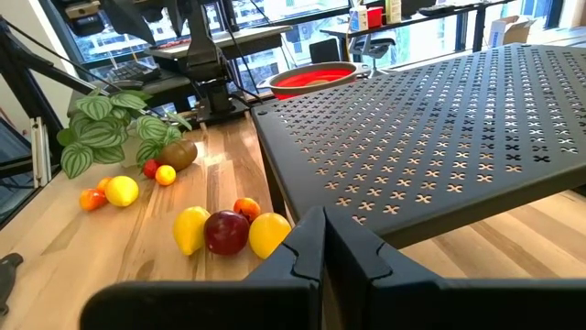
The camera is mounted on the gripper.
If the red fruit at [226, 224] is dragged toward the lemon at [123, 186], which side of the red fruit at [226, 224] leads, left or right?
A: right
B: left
B
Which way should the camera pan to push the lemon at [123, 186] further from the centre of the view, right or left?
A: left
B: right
B
